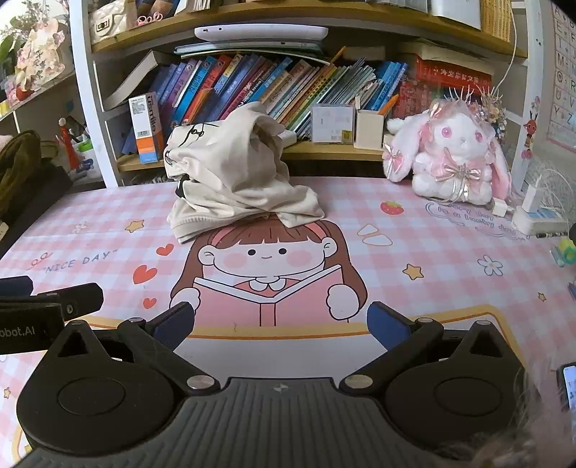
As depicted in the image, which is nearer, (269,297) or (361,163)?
(269,297)

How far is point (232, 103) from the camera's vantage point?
0.48 metres

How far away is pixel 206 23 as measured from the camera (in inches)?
14.40

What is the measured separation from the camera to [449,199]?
37.3cm

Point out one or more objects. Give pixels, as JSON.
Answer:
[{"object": "phone", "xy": [569, 389]}, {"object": "power strip", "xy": [540, 220]}]

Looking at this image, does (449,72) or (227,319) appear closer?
(227,319)

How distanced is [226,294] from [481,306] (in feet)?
0.90

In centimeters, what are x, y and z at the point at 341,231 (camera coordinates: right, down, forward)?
(8.0, -1.1, 34.2)

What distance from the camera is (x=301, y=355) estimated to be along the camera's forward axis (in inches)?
8.06

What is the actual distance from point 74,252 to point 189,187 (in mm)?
222

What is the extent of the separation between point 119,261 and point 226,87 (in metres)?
0.38

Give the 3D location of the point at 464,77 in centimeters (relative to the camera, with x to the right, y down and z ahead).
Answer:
(39.4, -34.5, 39.4)

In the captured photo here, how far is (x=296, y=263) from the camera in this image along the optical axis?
298 mm

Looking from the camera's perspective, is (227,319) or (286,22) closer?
(227,319)

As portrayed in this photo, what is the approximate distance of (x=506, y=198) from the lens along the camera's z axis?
0.35 metres

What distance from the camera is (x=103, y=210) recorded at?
432 millimetres

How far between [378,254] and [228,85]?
421 mm

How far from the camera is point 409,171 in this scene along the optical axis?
1.324ft
